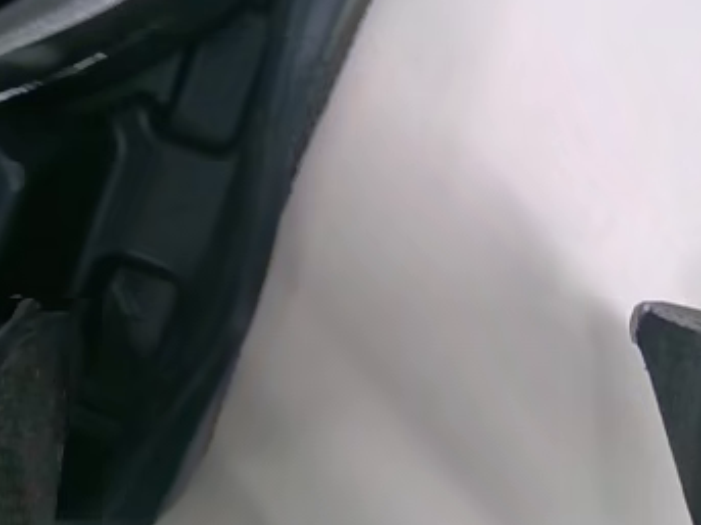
Input: Distance of point x=622, y=287 from the lens, in meters? A rough figure will do. Just the number.
Output: 0.11
Input: Depth check: is point x=3, y=35 in front of point x=495, y=62 from the camera's point of view? Reply YES or NO.
Output: YES
Input: depth from camera for point x=154, y=199
Answer in meters. A rough figure will do. Just the number.
Output: 0.10
Input: the depth at point x=137, y=523, in meters? A rough figure will do. Just the number.
Output: 0.09
Input: At what distance from the camera does point x=669, y=405 appear, in meters? A rough figure will do. Just the number.
Output: 0.10
Input: Give the depth of point x=62, y=101 relative to the camera. Answer in meters. A rough figure will do. Just the number.
Output: 0.10
